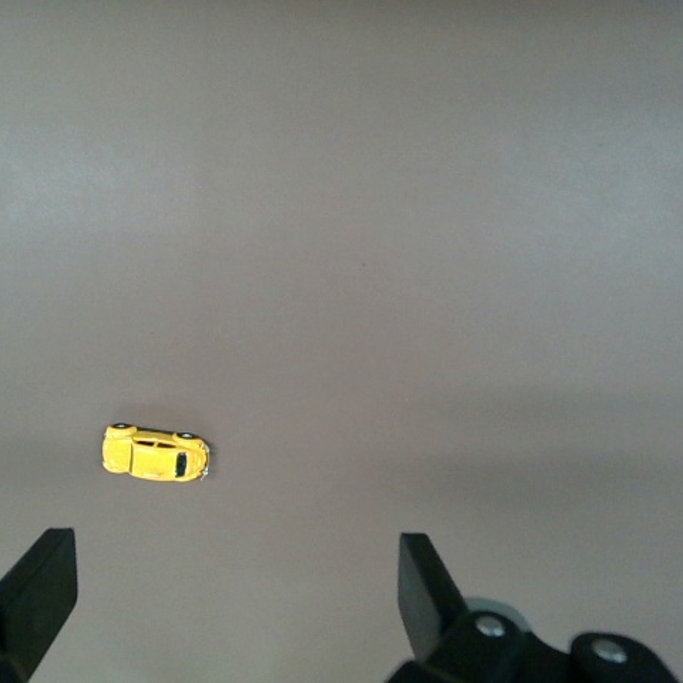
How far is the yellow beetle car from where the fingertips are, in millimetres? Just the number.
389
